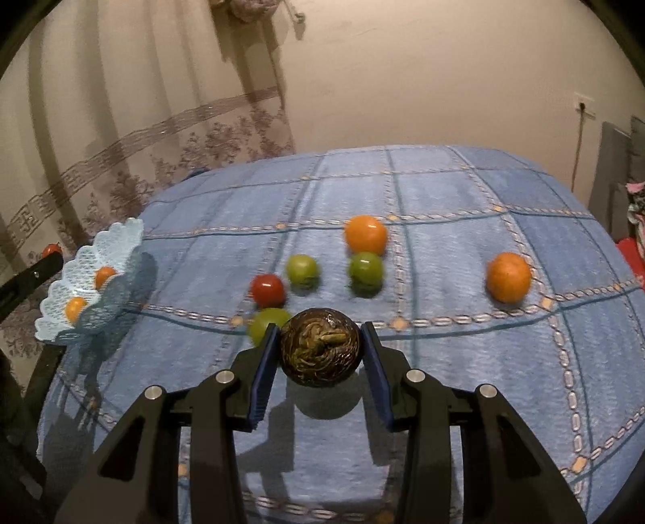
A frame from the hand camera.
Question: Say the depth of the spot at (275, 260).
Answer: Close to 9.5 inches.

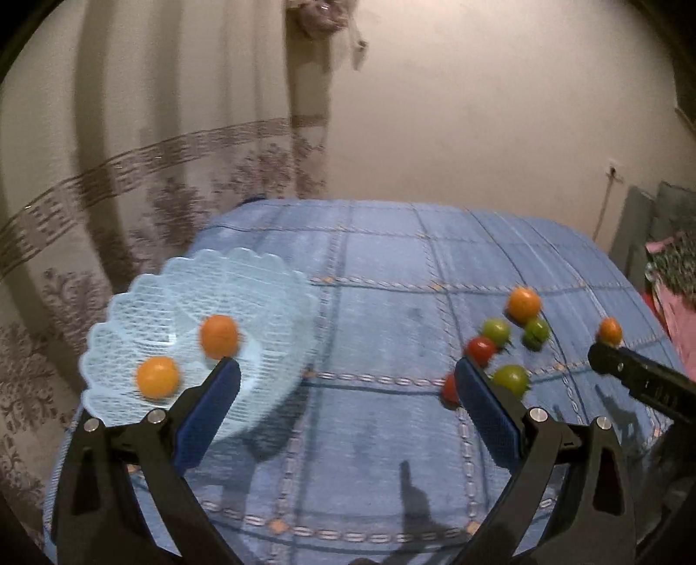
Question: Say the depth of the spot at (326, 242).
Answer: Close to 14.9 inches.

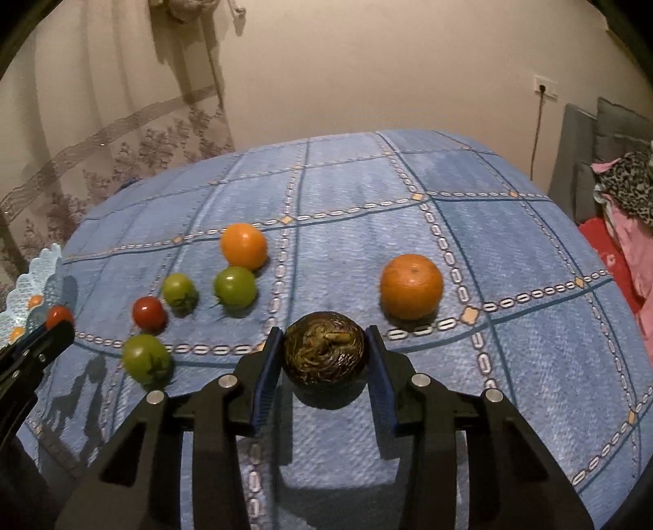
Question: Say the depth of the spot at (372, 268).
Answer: Close to 7.0 inches.

